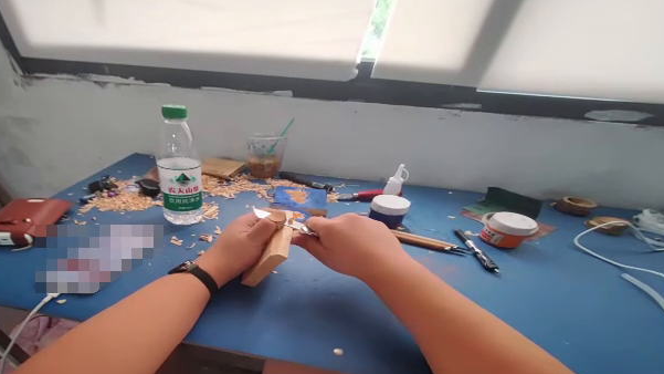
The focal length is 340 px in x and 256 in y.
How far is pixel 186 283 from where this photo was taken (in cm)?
31.7

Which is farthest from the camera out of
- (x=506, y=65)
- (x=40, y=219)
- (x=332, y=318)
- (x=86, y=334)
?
(x=506, y=65)

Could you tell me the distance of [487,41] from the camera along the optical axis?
0.754 m

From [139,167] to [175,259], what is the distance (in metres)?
0.442

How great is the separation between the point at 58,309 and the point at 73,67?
0.799m

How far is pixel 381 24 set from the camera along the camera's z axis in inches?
29.59

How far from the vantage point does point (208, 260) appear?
356 mm

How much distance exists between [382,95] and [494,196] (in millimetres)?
359

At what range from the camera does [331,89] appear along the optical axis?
0.789m

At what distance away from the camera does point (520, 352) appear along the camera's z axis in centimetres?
28.0

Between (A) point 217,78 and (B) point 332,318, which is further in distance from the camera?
(A) point 217,78

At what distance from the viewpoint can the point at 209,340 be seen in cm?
30.4

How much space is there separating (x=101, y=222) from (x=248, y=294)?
328mm

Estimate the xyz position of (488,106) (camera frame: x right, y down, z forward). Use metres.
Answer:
(0.289, -0.187, 0.803)

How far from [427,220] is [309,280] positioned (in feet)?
1.066

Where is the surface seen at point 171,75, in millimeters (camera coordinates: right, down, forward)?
(-355, -315, 798)

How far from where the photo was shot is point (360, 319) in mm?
378

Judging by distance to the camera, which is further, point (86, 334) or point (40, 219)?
point (40, 219)

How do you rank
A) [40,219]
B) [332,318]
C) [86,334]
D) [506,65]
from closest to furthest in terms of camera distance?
[86,334] < [332,318] < [40,219] < [506,65]

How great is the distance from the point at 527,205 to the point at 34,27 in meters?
1.138

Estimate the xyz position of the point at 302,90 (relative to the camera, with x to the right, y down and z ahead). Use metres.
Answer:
(-0.068, -0.249, 0.790)

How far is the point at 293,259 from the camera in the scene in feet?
1.537

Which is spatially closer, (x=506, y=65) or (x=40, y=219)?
(x=40, y=219)
